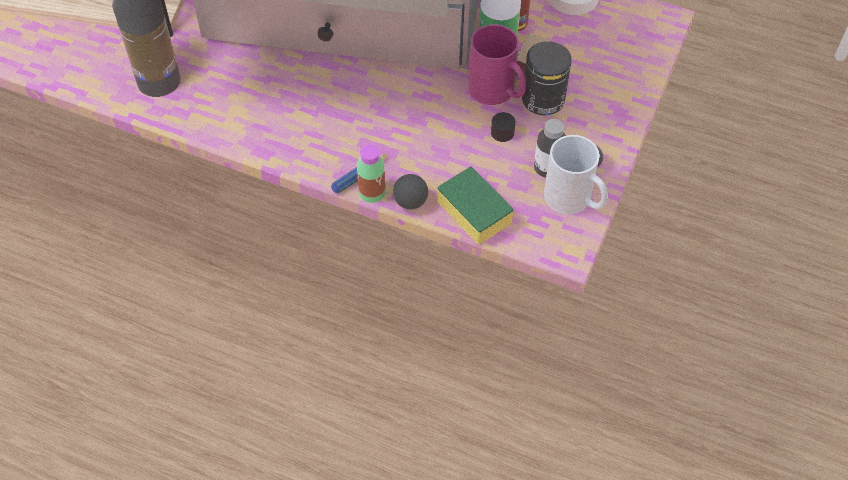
The estimated depth of the bottle at [371, 174] from the camera is 5.7 ft.
The real-world distance between the cap at [503, 127] and the mug at [494, 72] is approximately 0.3 ft.
Measured from the camera, the mug at [494, 72] is 6.0 ft away.
A string stretched from point [98, 49] to the sponge at [475, 205] would measure 2.5 ft.
The z-distance from the camera to the cap at [503, 127] is 6.0 ft.
